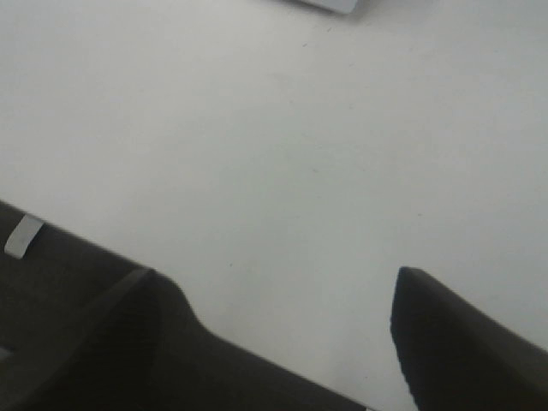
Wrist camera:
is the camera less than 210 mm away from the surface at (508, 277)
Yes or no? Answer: no
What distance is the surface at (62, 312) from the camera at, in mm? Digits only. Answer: 352
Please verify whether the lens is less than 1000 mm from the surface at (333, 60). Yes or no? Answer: yes
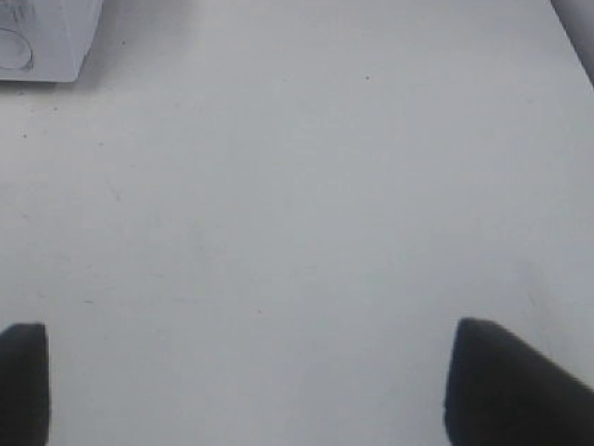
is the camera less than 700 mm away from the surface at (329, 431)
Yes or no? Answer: yes
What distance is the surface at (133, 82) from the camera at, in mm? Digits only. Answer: 530
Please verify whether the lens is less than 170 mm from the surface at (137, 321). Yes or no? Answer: no
